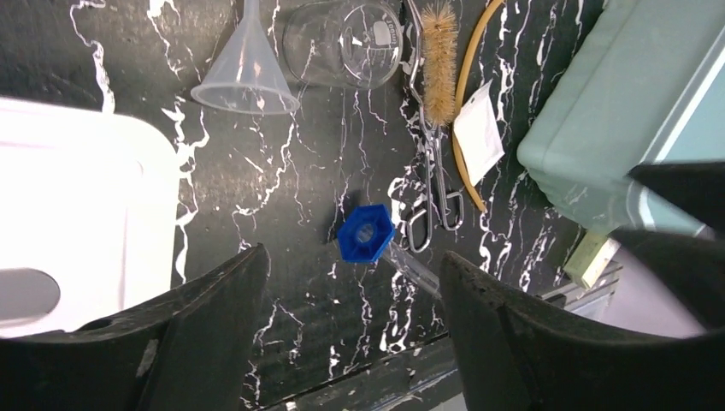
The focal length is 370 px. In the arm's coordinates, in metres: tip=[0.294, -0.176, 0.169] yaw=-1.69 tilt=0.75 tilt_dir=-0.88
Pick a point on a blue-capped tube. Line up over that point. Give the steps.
Blue-capped tube: at (366, 233)
Spot straight below the gripper: (240, 171)
Offset right in the picture ~ 0.092 m
Offset up in the picture ~ -0.061 m
Picture right, in the arm's axes = (cos(yaw), sin(yaw)) = (cos(-1.69), sin(-1.69)) = (-0.119, -0.993)
Picture up, in the arm's axes = (-sin(yaw), cos(yaw)) = (0.993, -0.119)
Move = offset right * picture right + offset up * picture up = 0.092 * (-0.119, -0.993) + (-0.061) * (0.993, -0.119) = (-0.072, -0.084) m
Target = tip + move = (0.294, -0.176) + (-0.072, -0.084) = (0.222, -0.260) m
Distance to move = sqrt((-0.072)**2 + (-0.084)**2) = 0.111 m
Already lined up (within 0.02 m)? 0.111 >= 0.02, so no
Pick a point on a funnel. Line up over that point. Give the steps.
Funnel: at (246, 73)
Spot straight below the gripper: (240, 171)
Offset right in the picture ~ 0.002 m
Offset up in the picture ~ 0.067 m
Picture right, in the arm's axes = (cos(yaw), sin(yaw)) = (cos(-1.69), sin(-1.69)) = (-0.119, -0.993)
Picture up, in the arm's axes = (-sin(yaw), cos(yaw)) = (0.993, -0.119)
Move = offset right * picture right + offset up * picture up = 0.002 * (-0.119, -0.993) + 0.067 * (0.993, -0.119) = (0.066, -0.010) m
Target = tip + move = (0.294, -0.176) + (0.066, -0.010) = (0.360, -0.186) m
Distance to move = sqrt(0.066**2 + (-0.010)**2) = 0.067 m
Already lined up (within 0.02 m)? 0.067 >= 0.02, so no
